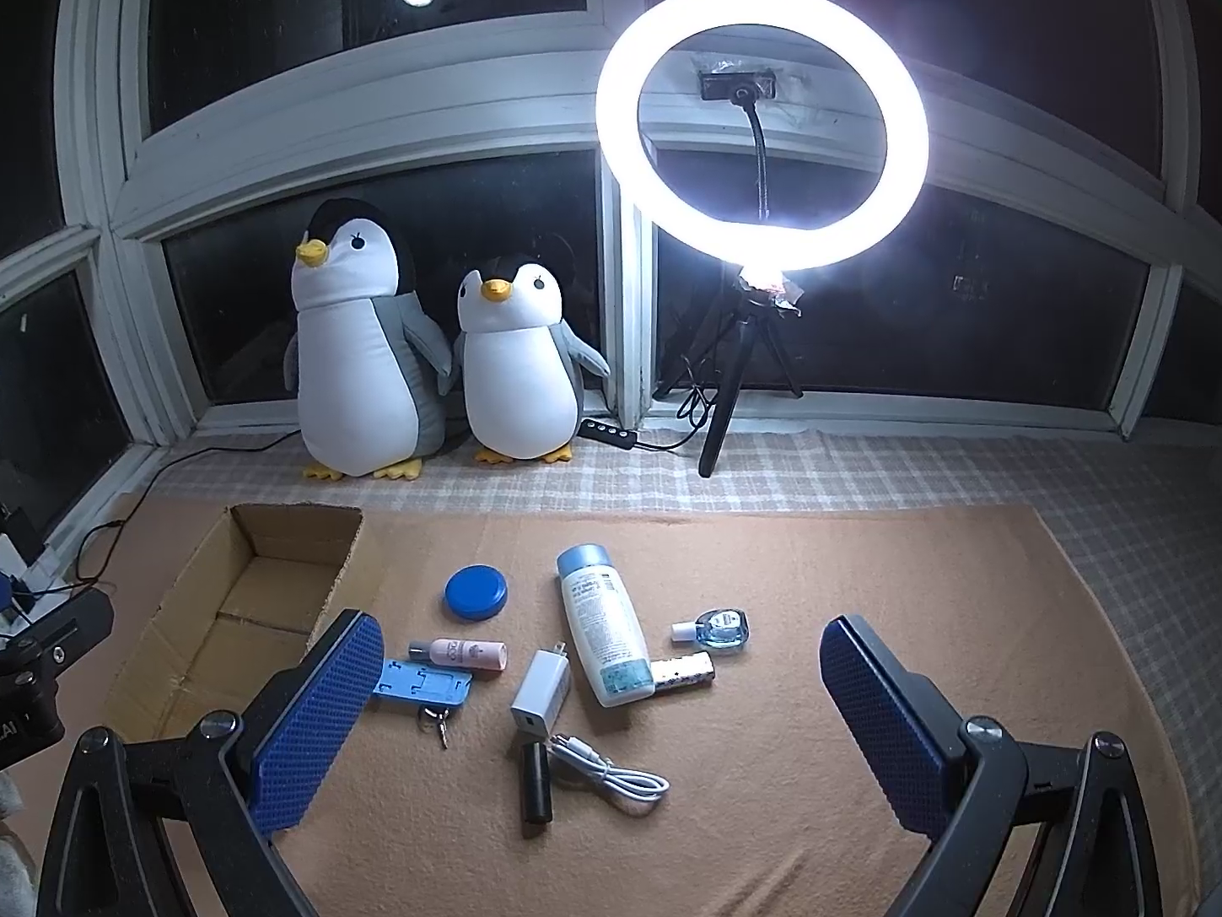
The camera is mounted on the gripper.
1. If I crop a thin strip at a time from the left side, which of the blue lid or the small gold tube seen at [681, 672] stays in the picture longer?
The small gold tube.
2. Suppose I rotate this shot 90° clockwise to make it portrait. Will the small gold tube seen at [681, 672] sit higher or lower in the frame than the blue lid?
Lower.
3. If you stood in front of the camera, facing it, which way, right or left, would you turn your head to look straight at the blue holder seen at [427, 688]?
Right.
